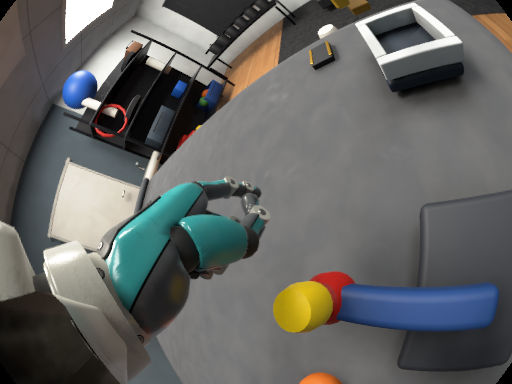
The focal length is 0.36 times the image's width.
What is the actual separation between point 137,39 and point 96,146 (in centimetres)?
261.2

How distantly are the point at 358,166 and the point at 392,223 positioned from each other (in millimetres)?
62

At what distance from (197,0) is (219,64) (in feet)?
6.066

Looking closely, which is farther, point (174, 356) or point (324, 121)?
point (174, 356)

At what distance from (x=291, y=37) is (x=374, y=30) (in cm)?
289.0

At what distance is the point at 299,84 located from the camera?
25.6 centimetres

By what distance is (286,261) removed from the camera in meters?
0.185

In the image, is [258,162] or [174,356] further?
[174,356]

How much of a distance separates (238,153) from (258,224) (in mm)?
257

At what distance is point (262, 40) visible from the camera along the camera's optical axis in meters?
2.943

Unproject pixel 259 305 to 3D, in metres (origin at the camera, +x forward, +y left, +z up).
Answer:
(0.191, -0.004, -0.134)

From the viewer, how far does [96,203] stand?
197.9 cm

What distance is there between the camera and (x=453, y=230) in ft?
0.197

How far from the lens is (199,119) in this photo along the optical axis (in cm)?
293.2

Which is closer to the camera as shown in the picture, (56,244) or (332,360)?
(332,360)

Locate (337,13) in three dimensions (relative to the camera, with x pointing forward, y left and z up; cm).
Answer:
(142.6, -105.4, 230.9)

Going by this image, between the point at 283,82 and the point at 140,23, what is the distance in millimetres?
5109

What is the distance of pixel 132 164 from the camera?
248.6 cm

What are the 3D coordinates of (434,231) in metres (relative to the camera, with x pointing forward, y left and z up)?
(0.070, -0.103, -0.023)

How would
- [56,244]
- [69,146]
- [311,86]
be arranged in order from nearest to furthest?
[311,86], [56,244], [69,146]

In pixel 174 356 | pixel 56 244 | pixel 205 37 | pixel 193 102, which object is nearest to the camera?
pixel 174 356

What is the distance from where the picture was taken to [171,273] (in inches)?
1.75

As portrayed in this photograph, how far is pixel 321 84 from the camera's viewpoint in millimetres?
219
